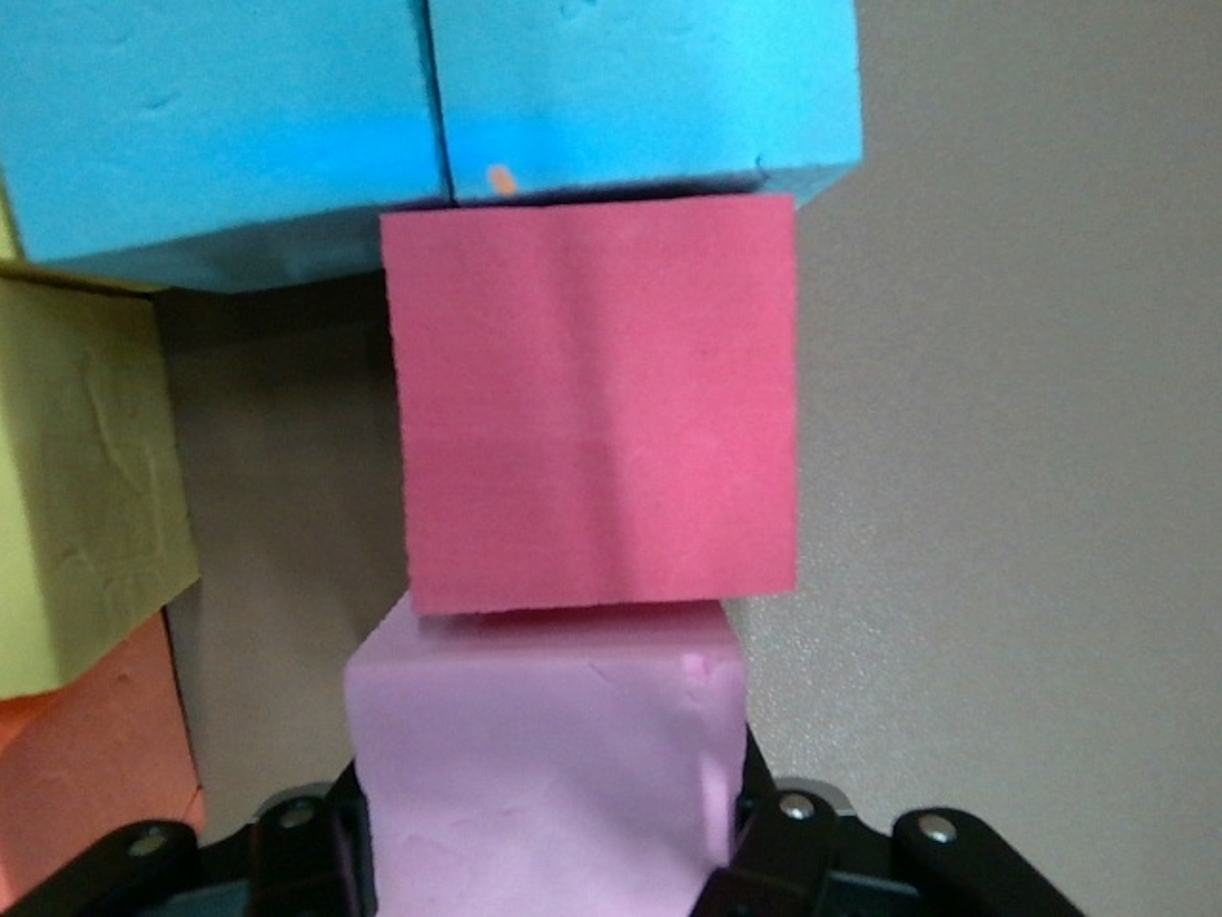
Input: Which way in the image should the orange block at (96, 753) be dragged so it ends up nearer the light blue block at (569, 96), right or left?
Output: right
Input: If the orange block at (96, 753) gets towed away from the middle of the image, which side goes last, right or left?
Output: right
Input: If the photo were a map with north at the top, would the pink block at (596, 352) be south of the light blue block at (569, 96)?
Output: yes
